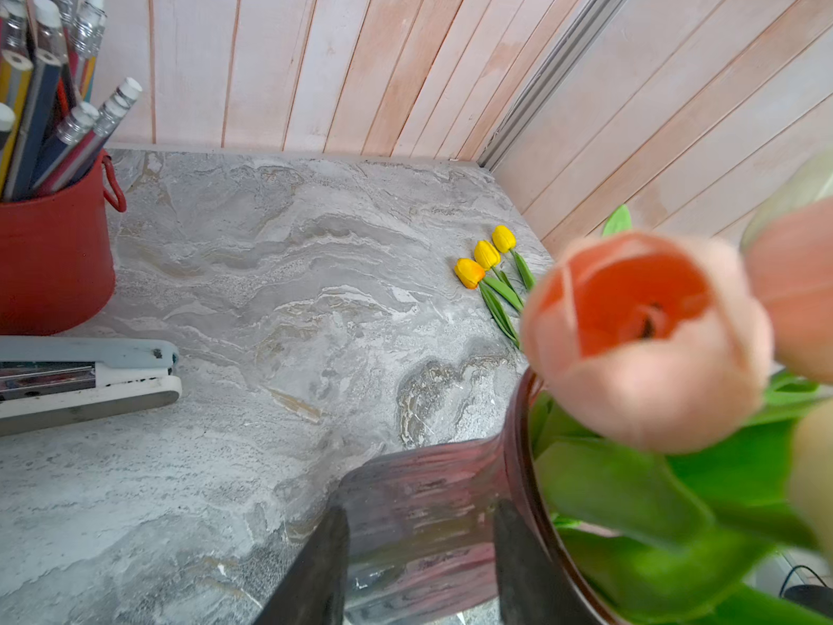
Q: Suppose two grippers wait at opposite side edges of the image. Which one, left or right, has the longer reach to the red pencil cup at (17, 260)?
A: right
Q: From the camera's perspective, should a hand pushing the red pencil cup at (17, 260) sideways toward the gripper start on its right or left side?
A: left
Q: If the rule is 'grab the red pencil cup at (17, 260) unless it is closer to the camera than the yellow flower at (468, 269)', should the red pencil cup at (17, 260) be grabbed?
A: no
